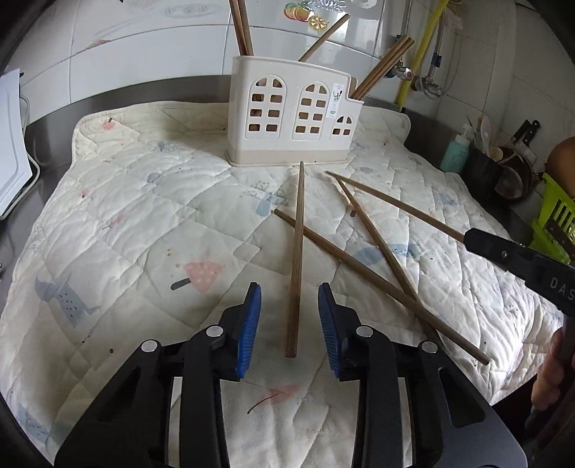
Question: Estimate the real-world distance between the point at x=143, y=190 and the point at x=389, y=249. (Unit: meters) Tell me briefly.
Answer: The distance from the point at x=143, y=190 to the point at x=389, y=249 is 0.260 m.

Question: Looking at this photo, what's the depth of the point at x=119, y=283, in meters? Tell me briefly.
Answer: The point at x=119, y=283 appears at a camera distance of 0.120 m.

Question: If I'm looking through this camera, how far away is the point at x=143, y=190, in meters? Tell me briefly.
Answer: The depth of the point at x=143, y=190 is 0.203 m.

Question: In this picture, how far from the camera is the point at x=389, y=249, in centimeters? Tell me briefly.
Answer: The distance from the camera to the point at x=389, y=249 is 18.8 cm.

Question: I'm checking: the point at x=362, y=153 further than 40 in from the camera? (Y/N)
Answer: N

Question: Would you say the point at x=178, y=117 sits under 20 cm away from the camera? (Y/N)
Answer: N

